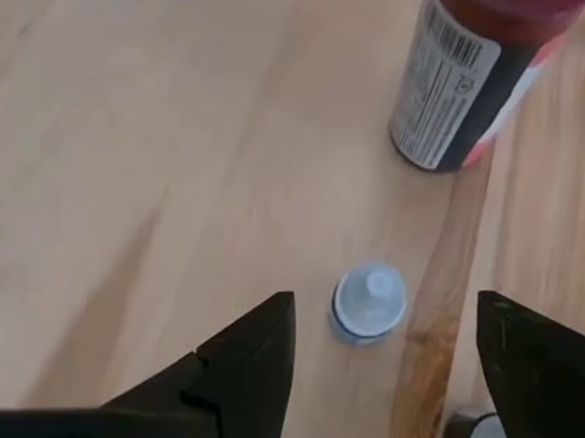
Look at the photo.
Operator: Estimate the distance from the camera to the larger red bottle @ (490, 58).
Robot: 9.9 cm.
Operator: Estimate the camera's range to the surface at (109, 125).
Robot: 16.8 cm.
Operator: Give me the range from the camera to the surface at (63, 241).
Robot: 15.5 cm.
